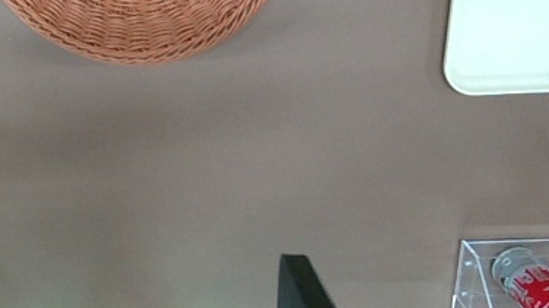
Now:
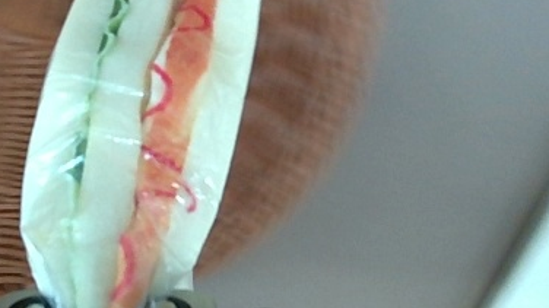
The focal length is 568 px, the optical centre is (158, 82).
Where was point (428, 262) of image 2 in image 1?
out of view
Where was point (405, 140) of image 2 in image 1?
out of view
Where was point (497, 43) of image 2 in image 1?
out of view
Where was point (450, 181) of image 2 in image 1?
out of view
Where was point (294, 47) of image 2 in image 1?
out of view
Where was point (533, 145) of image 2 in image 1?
out of view
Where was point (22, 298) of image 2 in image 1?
on the gripper
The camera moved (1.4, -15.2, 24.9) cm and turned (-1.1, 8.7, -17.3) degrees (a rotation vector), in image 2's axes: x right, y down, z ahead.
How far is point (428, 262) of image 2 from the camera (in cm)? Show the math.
In image 1: out of view, so can't triangulate
Estimated depth ≈ 33.7 cm
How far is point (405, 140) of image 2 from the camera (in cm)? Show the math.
In image 1: out of view, so can't triangulate
Estimated depth ≈ 31.0 cm
